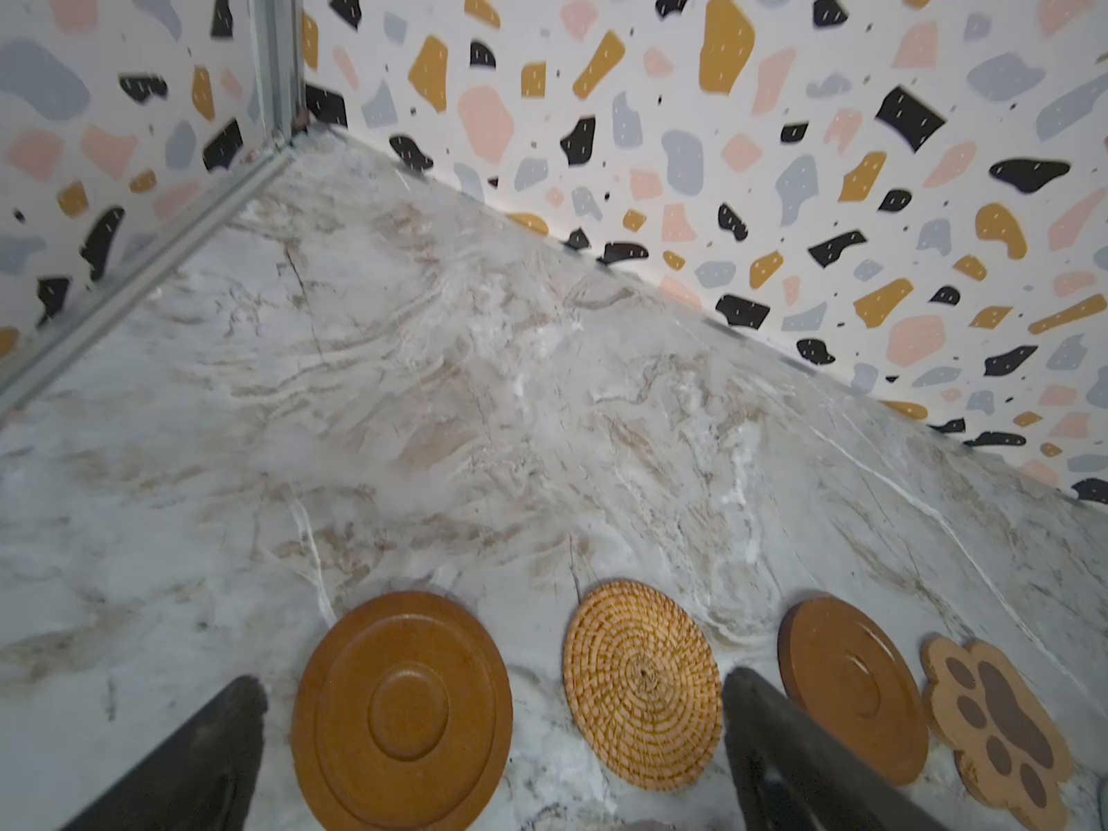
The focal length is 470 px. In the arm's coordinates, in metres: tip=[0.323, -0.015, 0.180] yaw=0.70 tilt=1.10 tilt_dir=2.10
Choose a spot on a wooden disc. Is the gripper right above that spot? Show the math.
Wooden disc: pixel (404, 699)
Where the gripper would land: (383, 742)
Error right in the image ~ 0.008 m
Error up in the image ~ 0.018 m
Image right, in the arm's axes = (cos(yaw), sin(yaw)) = (cos(0.70), sin(0.70)) = (0.765, 0.644)
Image up, in the arm's axes = (-sin(yaw), cos(yaw)) = (-0.644, 0.765)
Move = error right * image right + error up * image up = 0.008 * (0.765, 0.644) + 0.018 * (-0.644, 0.765) = (-0.005, 0.019) m
New position = tip + move = (0.323, -0.015) + (-0.005, 0.019) = (0.318, 0.004) m
Length of the move = sqrt((-0.005)**2 + 0.019**2) = 0.01965 m
Lined up (within 0.02 m)? 0.01965 < 0.02, so yes
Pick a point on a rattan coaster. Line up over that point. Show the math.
Rattan coaster: pixel (639, 665)
Where the gripper would land: (383, 742)
Error right in the image ~ 0.148 m
Error up in the image ~ 0.039 m
Image right, in the arm's axes = (cos(yaw), sin(yaw)) = (cos(0.70), sin(0.70)) = (0.765, 0.644)
Image up, in the arm's axes = (-sin(yaw), cos(yaw)) = (-0.644, 0.765)
Move = error right * image right + error up * image up = 0.148 * (0.765, 0.644) + 0.039 * (-0.644, 0.765) = (0.088, 0.125) m
New position = tip + move = (0.323, -0.015) + (0.088, 0.125) = (0.411, 0.110) m
Length of the move = sqrt(0.088**2 + 0.125**2) = 0.153 m
Lined up already (within 0.02 m)? 0.153 >= 0.02, so no
